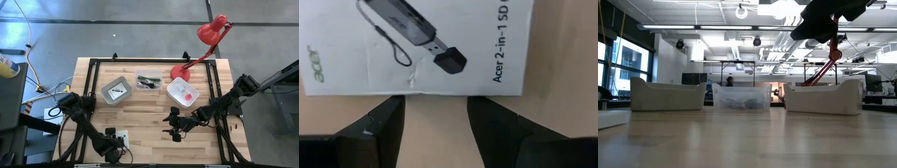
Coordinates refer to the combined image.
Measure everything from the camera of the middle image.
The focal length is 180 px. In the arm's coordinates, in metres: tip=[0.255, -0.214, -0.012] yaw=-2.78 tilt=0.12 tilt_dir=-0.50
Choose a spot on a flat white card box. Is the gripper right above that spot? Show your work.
Flat white card box: at (410, 29)
Going straight down, the gripper lands at: (439, 94)
Gap right in the picture ≈ -0.015 m
Gap up in the picture ≈ 0.043 m
Picture right, in the arm's axes = (cos(yaw), sin(yaw)) = (cos(-2.78), sin(-2.78)) = (-0.935, -0.354)
Picture up, in the arm's axes = (-sin(yaw), cos(yaw)) = (0.354, -0.935)
Move = gap right * picture right + gap up * picture up = -0.015 * (-0.935, -0.354) + 0.043 * (0.354, -0.935) = (0.029, -0.035) m
New position = tip + move = (0.255, -0.214) + (0.029, -0.035) = (0.284, -0.249) m
Distance to move = sqrt(0.029^2 + (-0.035)^2) = 0.045 m
Lined up (within 0.02 m)? 0.045 >= 0.02, so no
